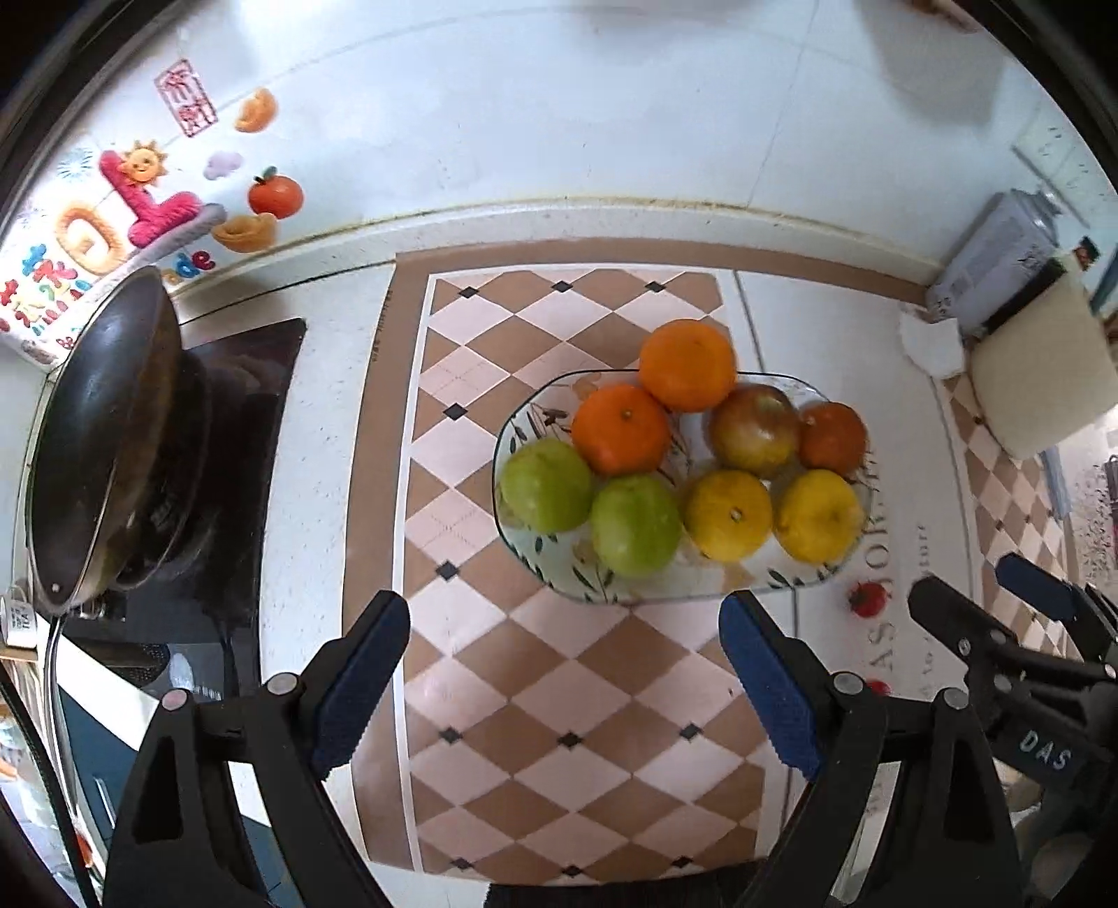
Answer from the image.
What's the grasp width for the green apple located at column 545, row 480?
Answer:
51 mm
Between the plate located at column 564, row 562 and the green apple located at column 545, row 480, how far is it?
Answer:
64 mm
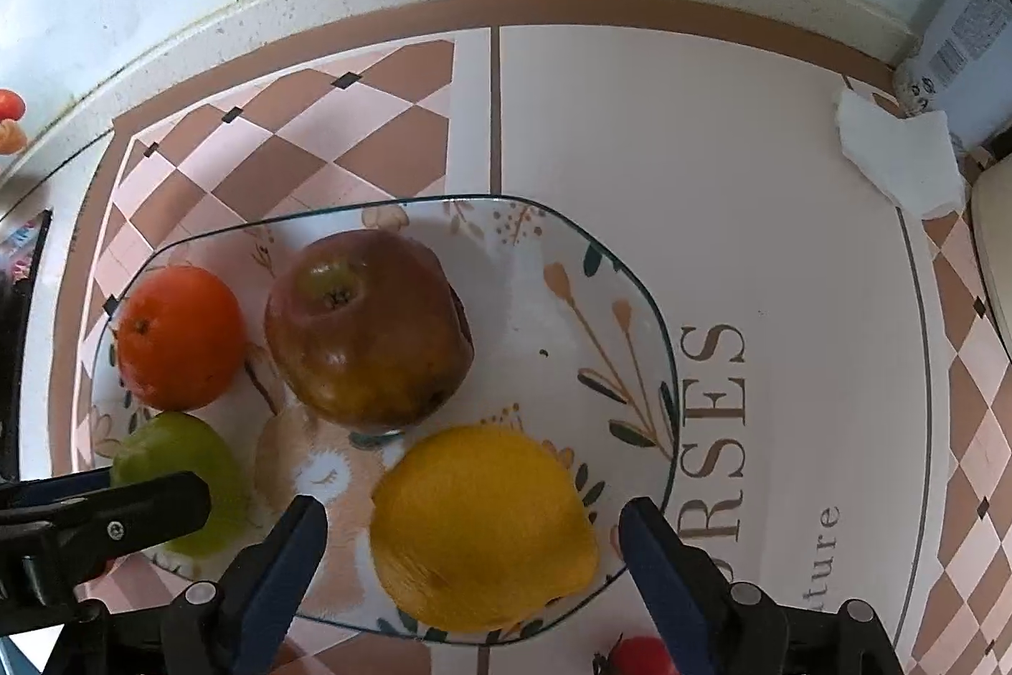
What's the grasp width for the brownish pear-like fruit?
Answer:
55 mm
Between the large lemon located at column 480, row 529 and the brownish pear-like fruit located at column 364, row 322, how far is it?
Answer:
60 mm
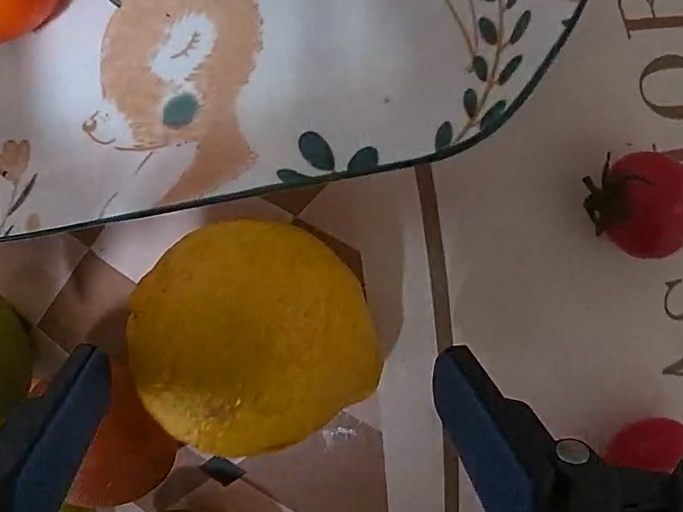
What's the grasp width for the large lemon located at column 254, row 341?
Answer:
57 mm
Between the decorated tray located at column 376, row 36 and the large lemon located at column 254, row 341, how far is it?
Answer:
89 mm
